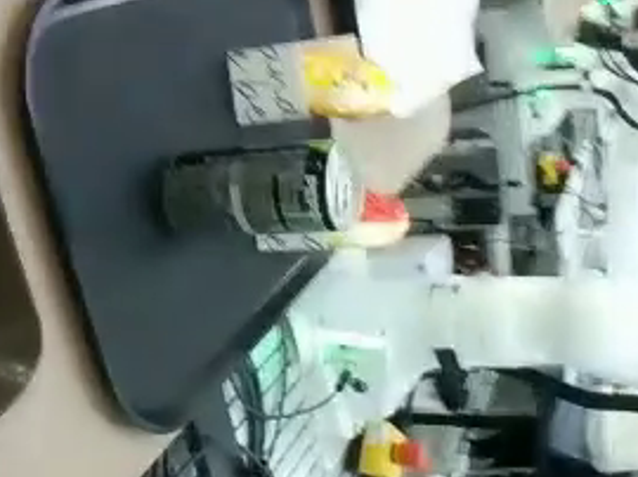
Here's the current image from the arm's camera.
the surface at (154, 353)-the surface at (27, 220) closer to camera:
the surface at (27, 220)
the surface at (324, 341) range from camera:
102.1 cm
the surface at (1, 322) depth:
40.6 cm
